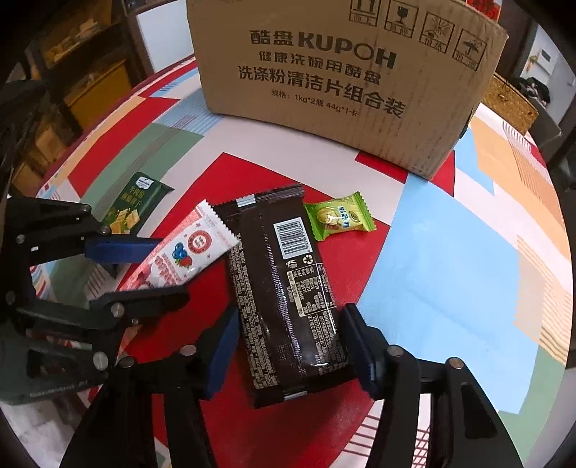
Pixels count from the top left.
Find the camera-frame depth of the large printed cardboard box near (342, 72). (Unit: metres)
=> It's about 0.112 m away.
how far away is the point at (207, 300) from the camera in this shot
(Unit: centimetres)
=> Close to 12.6 cm.
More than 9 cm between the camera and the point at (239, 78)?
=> Yes
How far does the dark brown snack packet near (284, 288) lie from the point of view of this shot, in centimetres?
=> Roughly 11.3 cm from the viewpoint.
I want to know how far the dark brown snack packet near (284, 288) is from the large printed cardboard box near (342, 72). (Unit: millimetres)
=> Close to 144 mm.
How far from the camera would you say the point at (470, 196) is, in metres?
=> Roughly 0.159 m.
